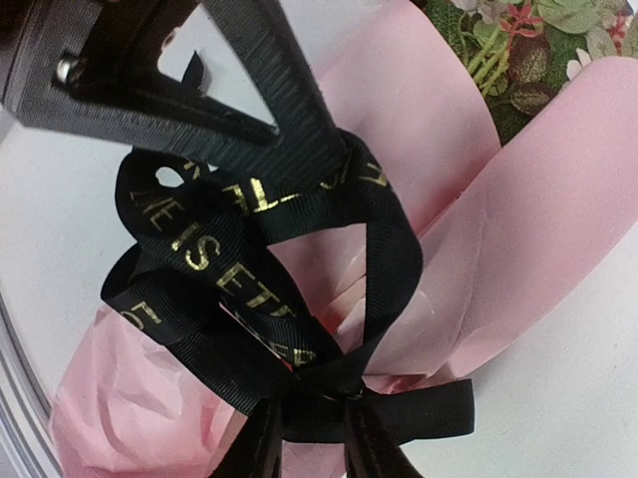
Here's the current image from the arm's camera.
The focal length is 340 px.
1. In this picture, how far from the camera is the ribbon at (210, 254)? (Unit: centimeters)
roughly 8.5 centimeters
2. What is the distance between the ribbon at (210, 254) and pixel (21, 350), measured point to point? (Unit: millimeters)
roughly 288 millimeters
